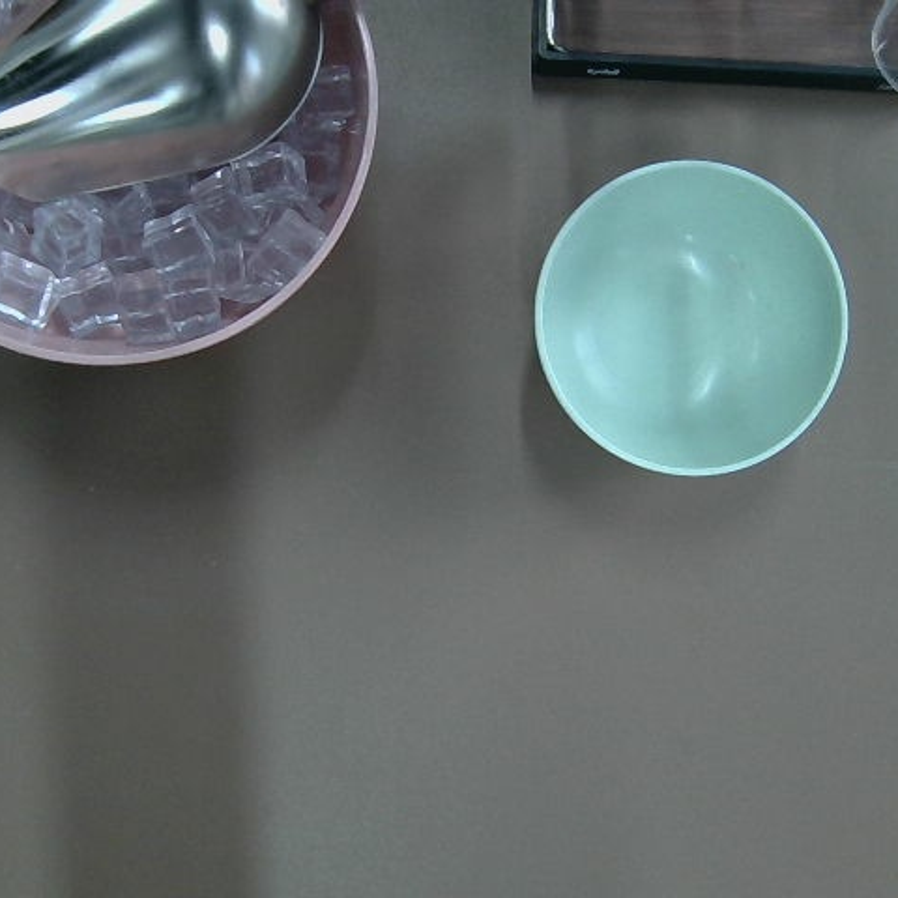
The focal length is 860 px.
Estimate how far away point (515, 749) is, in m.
0.412
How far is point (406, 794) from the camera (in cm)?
40.9
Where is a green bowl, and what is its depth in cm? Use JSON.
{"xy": [693, 309], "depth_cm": 41.8}
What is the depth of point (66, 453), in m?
0.407
